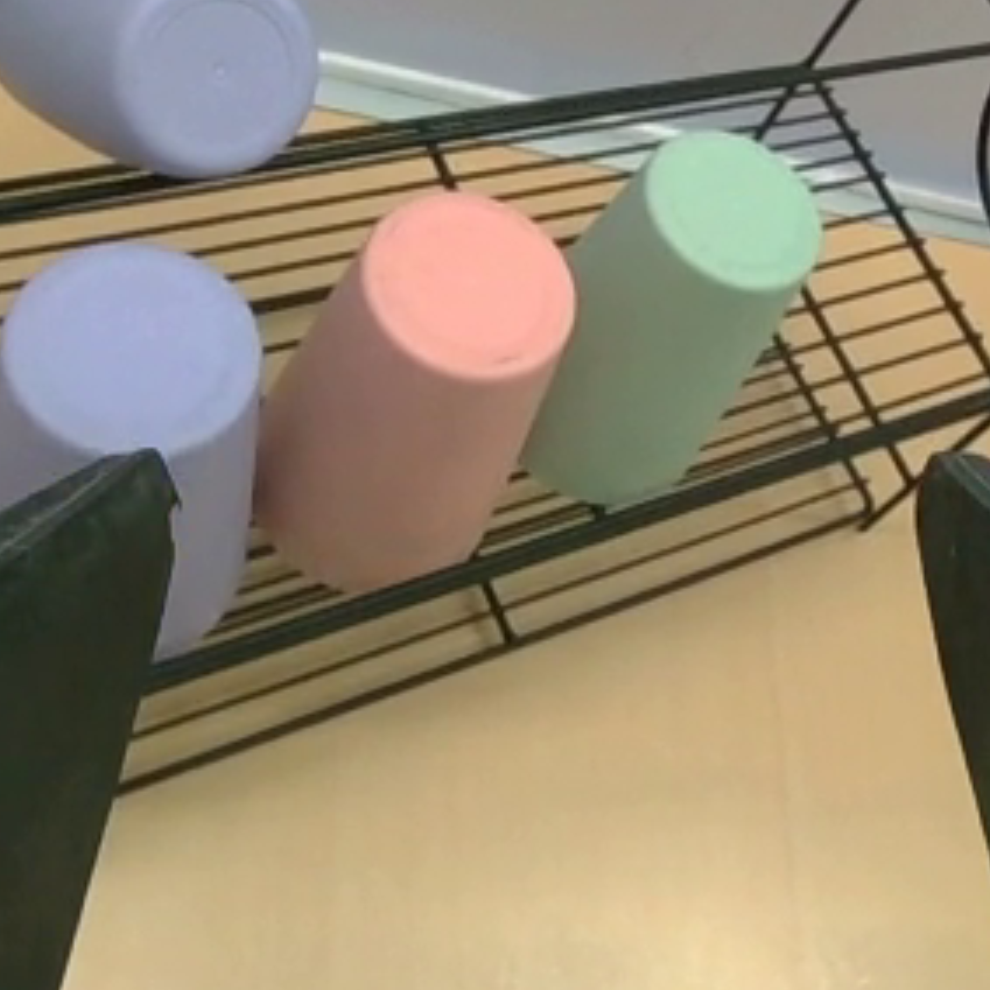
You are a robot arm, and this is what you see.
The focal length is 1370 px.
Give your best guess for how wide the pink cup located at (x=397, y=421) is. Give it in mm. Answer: Roughly 68 mm.
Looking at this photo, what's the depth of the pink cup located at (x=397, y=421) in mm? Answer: Roughly 372 mm.
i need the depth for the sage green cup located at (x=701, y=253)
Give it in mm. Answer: Roughly 409 mm.
